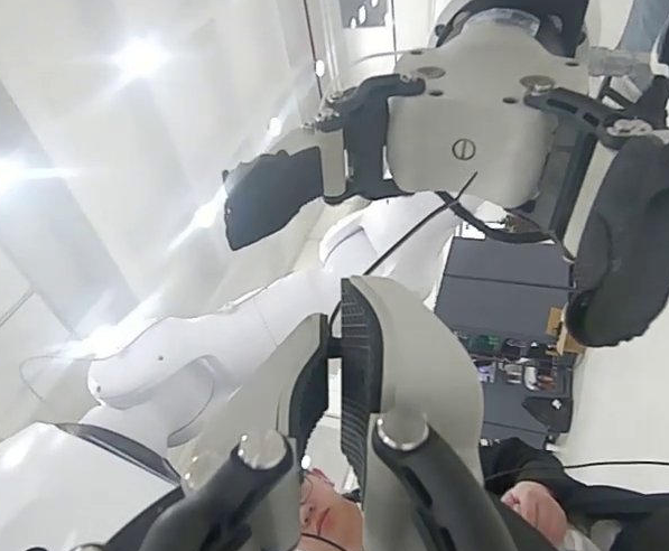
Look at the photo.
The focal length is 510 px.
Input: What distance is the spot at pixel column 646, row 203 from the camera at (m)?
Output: 0.126
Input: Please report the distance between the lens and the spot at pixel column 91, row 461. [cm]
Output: 40.6
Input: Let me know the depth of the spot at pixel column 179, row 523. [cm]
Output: 7.3
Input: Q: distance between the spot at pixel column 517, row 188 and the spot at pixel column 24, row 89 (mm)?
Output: 4747
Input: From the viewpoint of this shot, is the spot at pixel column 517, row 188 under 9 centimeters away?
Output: No.
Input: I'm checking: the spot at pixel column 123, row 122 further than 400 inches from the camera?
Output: No.
